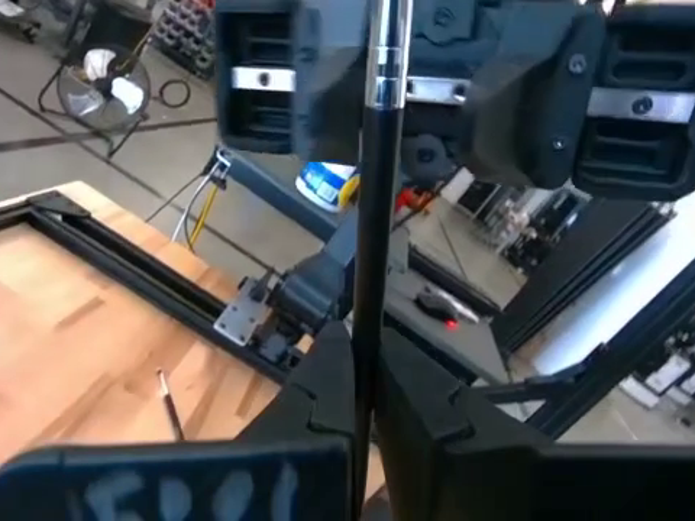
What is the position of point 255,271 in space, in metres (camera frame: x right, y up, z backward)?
(-0.533, -0.063, -2.683)

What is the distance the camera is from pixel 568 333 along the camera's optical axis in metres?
3.797

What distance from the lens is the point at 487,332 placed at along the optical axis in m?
1.173

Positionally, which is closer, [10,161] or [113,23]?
[10,161]

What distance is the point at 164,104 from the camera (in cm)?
402.1

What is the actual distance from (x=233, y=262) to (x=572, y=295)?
266.2cm

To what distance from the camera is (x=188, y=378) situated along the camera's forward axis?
0.542 meters

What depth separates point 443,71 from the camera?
0.176m

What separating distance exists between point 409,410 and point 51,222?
2.159 ft

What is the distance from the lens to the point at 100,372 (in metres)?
0.471

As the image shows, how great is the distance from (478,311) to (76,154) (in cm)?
243.0

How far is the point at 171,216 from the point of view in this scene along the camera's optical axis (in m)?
2.669

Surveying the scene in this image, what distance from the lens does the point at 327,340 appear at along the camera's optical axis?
9.4 cm

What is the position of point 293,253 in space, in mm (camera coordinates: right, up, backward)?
(-373, 44, -3176)

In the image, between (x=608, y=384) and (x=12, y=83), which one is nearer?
(x=608, y=384)

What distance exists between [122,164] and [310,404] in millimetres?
3157

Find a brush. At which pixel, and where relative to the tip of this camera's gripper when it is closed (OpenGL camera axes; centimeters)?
(372, 217), offset (0.0, 2.8, 2.2)

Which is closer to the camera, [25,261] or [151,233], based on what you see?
[25,261]
